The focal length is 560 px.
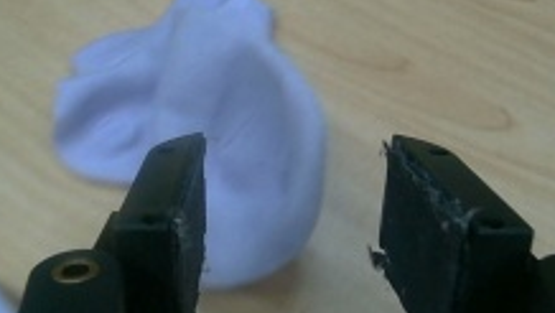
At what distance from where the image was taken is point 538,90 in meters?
0.21

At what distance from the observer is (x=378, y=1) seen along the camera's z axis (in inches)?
9.05

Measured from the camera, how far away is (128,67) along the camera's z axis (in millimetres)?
194

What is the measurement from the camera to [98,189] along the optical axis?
182 millimetres

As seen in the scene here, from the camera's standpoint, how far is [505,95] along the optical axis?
20.7 cm

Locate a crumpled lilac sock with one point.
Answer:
(212,136)

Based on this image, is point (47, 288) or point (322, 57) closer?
point (47, 288)

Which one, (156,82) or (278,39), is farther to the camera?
(278,39)

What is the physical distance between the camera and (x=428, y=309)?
0.08 m

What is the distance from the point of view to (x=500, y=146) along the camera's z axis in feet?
0.64

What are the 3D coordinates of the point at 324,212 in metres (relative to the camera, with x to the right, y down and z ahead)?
(0.015, 0.018, 0.181)

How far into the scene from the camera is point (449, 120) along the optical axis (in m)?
0.20

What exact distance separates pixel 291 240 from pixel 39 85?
0.385 feet

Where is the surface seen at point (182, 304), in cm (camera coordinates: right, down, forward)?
(-1.3, 2.0, 7.4)

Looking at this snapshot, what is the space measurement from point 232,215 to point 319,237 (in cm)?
3.1

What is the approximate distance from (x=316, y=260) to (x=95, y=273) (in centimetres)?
11.3

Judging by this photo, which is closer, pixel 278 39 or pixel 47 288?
pixel 47 288

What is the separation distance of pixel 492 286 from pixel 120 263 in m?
0.05
